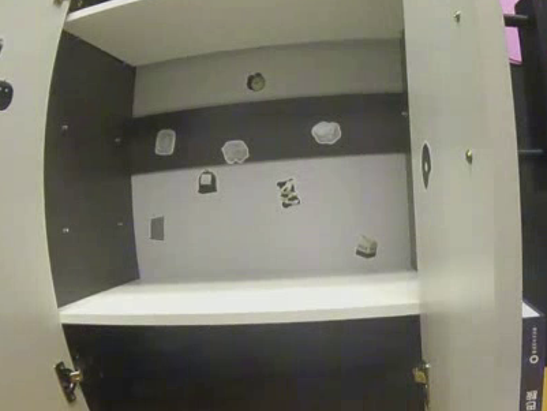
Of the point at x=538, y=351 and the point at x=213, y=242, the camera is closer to the point at x=538, y=351.
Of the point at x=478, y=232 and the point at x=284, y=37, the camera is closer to the point at x=478, y=232.
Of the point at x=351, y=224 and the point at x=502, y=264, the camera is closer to the point at x=502, y=264.
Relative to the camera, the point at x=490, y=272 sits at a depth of 21.5 cm.
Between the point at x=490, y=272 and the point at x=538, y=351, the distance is 45.8 cm.
